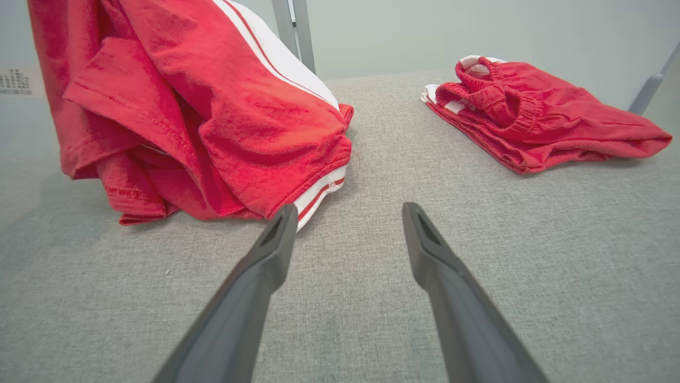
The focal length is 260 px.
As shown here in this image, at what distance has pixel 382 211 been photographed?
20.4cm

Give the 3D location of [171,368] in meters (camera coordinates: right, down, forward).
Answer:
(-0.035, 0.037, 0.053)

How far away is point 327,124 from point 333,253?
0.310ft

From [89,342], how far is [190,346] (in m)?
0.17

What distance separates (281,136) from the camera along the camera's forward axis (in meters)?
0.19

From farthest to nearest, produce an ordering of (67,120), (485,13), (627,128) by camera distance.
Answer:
(485,13) > (627,128) > (67,120)

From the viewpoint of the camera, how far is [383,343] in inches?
5.76

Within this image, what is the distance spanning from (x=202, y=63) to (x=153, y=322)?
168mm

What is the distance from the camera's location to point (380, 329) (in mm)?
150

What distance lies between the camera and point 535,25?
0.65 m

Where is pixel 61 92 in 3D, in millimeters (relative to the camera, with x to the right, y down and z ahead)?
(-196, -69, 174)

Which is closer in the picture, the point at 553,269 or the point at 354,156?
the point at 553,269

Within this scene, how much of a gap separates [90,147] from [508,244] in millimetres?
295

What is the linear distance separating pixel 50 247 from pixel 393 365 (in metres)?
0.28

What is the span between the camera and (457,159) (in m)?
0.24

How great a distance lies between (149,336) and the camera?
0.511ft

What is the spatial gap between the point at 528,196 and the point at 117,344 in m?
0.30

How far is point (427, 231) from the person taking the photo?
0.300 ft

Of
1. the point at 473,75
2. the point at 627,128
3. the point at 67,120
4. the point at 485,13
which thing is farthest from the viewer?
the point at 485,13

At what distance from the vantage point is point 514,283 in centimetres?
16.2

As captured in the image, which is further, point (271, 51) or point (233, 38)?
point (271, 51)

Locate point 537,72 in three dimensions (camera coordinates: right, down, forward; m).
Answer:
(0.219, -0.132, 0.284)

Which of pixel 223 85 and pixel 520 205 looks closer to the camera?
pixel 223 85
